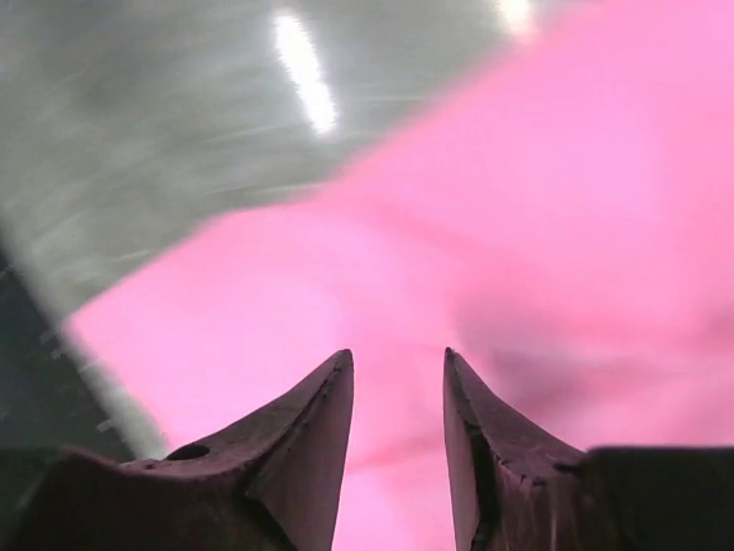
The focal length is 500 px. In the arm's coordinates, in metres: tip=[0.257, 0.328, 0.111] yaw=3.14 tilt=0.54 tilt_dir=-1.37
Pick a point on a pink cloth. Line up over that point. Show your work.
Pink cloth: pixel (588, 224)
Where the gripper would land: (430, 270)
Gap right in the image ~ 0.071 m
Gap up in the image ~ 0.024 m
Image right, in the arm's axes = (cos(yaw), sin(yaw)) = (cos(3.14), sin(3.14)) = (-1.000, 0.002)
Image up, in the arm's axes = (-sin(yaw), cos(yaw)) = (-0.002, -1.000)
Move = gap right * image right + gap up * image up = 0.071 * (-1.000, 0.002) + 0.024 * (-0.002, -1.000) = (-0.071, -0.024) m
New position = tip + move = (0.257, 0.328) + (-0.071, -0.024) = (0.186, 0.304) m
Length of the move = sqrt((-0.071)**2 + (-0.024)**2) = 0.075 m
Lined up before the move (within 0.02 m)? 0.075 >= 0.02, so no
